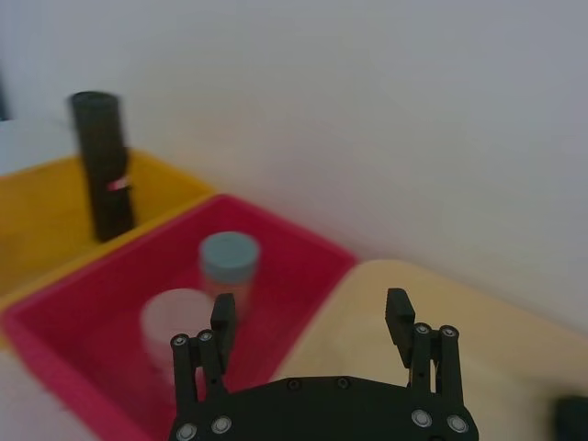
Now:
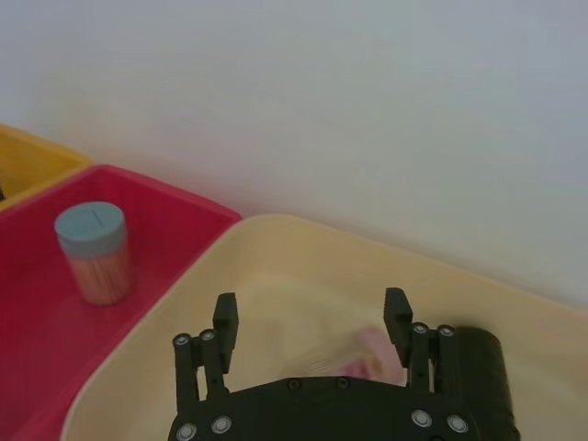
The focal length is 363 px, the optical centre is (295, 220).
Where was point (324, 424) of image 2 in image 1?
on the gripper
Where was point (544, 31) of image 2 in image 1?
out of view
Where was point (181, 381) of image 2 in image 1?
on the gripper
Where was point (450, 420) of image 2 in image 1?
on the gripper
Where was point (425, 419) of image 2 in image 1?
on the gripper
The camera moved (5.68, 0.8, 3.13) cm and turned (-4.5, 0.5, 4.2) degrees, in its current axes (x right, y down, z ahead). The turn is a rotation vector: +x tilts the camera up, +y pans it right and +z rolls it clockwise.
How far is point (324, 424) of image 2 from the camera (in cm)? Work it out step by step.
In image 1: it moves with the camera, so can't triangulate
Depth by eye ≈ 9.8 cm
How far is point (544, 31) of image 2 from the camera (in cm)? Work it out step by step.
In image 1: out of view, so can't triangulate
Depth by eye ≈ 21.7 cm
